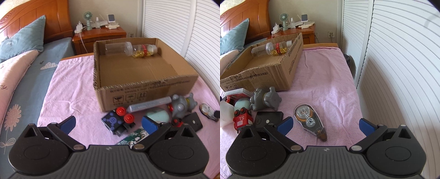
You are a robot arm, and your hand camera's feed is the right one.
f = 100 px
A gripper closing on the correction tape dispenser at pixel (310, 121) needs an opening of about 3.5cm.
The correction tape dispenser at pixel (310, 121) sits 18.0cm from the camera.
